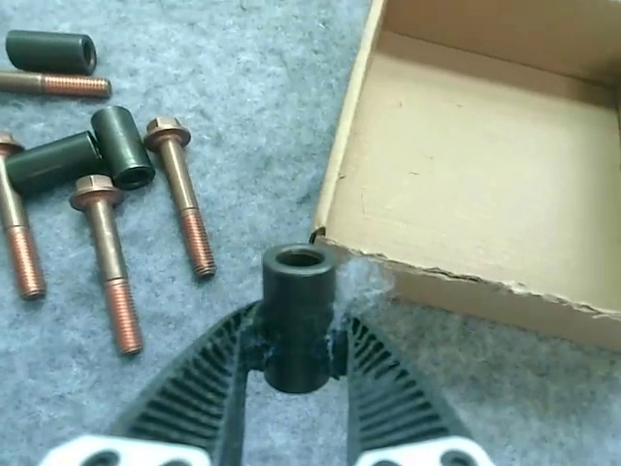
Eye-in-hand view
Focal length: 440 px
the dark sleeve @ x=297, y=316 range from camera: 0.108 m
Distance (the spot at x=364, y=187, the dark sleeve @ x=297, y=316): 0.112 m
estimated depth of the cardboard box @ x=467, y=282: 0.147 m
the spot at x=160, y=39 depth estimate: 0.231 m
the spot at x=64, y=410 observed depth: 0.161 m
the spot at x=4, y=278 camera depth: 0.177 m
the spot at x=411, y=44 depth from viewpoint: 0.245 m
